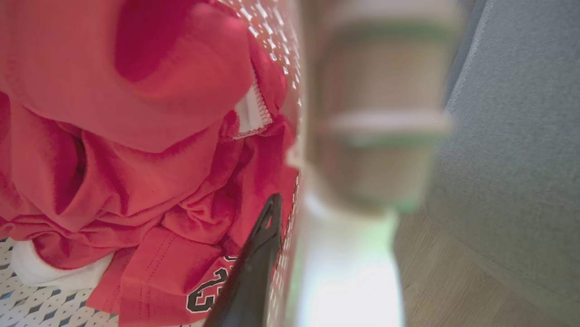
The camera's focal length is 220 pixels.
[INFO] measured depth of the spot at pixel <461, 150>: 21.7 cm
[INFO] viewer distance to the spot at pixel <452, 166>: 22.2 cm
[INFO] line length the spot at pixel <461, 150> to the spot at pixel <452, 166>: 1.8 cm
